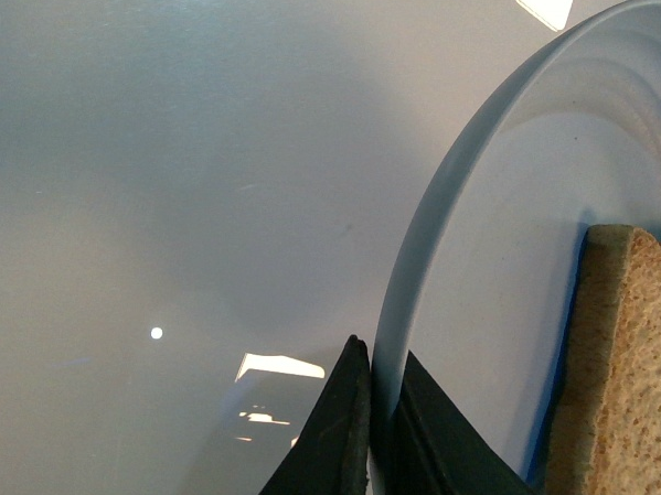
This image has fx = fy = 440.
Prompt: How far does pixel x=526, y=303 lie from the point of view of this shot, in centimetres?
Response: 13.5 cm

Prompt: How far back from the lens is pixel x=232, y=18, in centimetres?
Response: 29.9 cm

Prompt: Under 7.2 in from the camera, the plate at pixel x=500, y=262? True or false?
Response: true

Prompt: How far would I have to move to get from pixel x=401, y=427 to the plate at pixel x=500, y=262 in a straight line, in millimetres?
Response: 69 mm

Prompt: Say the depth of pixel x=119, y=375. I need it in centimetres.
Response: 26.4 cm

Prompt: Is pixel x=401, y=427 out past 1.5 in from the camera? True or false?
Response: true

